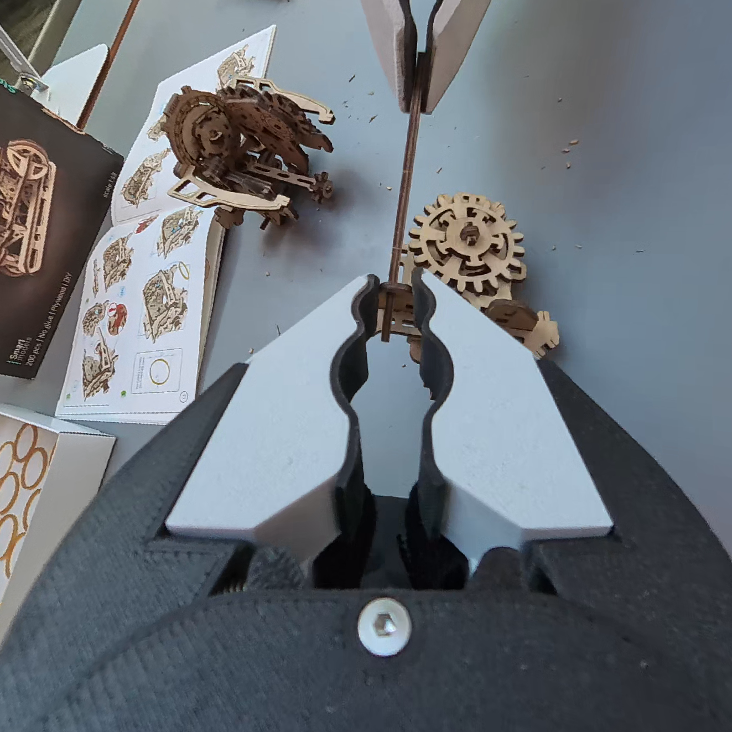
What's the range from the camera to the surface at [427, 321] (centimetres)? Just the number.
Answer: 10.7
Looking at this photo, what's the depth of the surface at [348, 493] (centimetres)? Just the number.
Answer: 7.5
please estimate depth for the surface at [73, 291]
Give it in centimetres. Just the number.
Answer: 37.7
If you stretched a string from the surface at [21, 437] straight to the surface at [73, 291], how long would it be (centimetres)? Just the number.
Answer: 11.5
What's the length of the vector from the surface at [22, 567] to the surface at [662, 129] (centimetres)? Just the number.
Answer: 37.2
